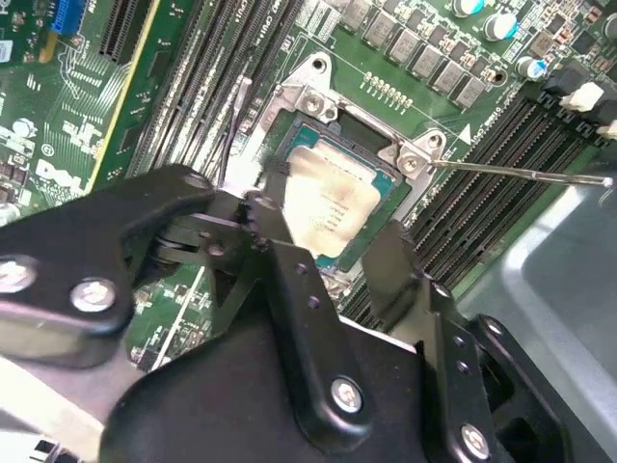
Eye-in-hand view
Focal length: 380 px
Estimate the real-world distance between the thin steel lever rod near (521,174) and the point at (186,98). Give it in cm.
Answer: 12
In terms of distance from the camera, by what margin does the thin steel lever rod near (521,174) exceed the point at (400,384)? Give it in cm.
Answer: 3
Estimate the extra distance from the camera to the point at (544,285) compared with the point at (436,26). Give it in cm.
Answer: 2
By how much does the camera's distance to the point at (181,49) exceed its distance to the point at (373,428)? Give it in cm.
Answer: 8
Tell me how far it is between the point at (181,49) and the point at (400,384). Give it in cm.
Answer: 14
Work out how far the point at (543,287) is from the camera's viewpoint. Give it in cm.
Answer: 16
